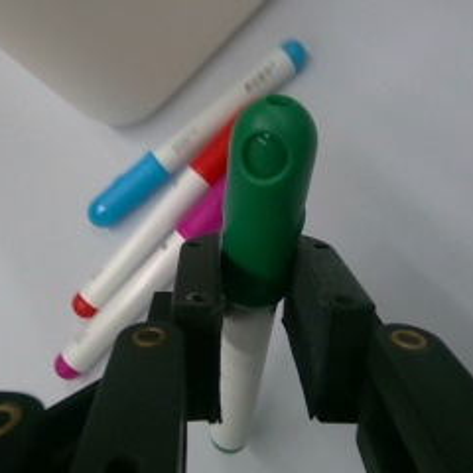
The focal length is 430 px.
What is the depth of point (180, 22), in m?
0.200
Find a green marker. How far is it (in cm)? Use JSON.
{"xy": [272, 135], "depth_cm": 7.5}
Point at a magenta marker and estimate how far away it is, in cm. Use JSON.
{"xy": [83, 349], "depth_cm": 20.2}
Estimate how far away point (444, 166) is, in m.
0.178
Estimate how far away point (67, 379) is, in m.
0.207
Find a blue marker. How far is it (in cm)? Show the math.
Location: (162, 162)
Edge pixels: (91, 221), (301, 46)
Size in the image = √((301 − 91)² + (221 − 46)²) = 273 px
Actual size ≈ 13.6 cm
Depth = focal length × actual size ÷ size in the image = 430 × 13.6 ÷ 273 = 21.4 cm
